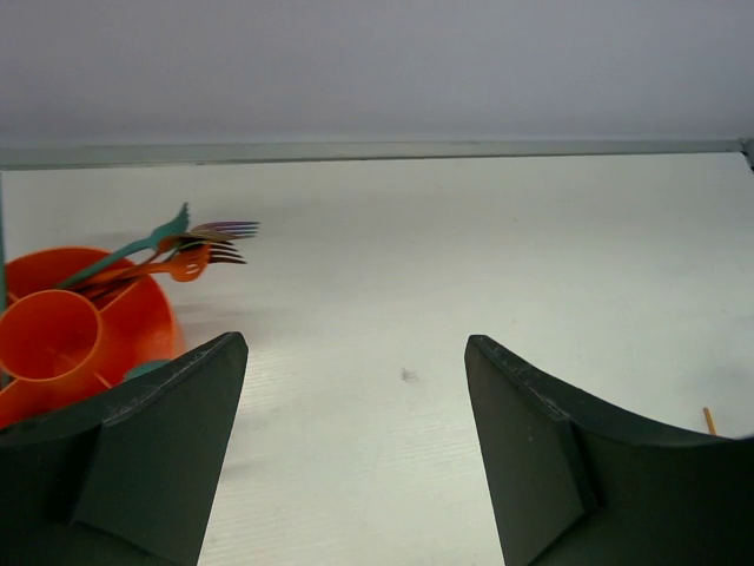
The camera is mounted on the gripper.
the teal plastic fork at [130, 247] lateral side = left
jaw tip to the orange spoon at [177, 267] distance (cm) = 20.0
the small round orange-red plastic cup at [147, 331] L/R = left
fingertips to the teal plastic fork at [130, 247] along approach axis (cm) = 15.1
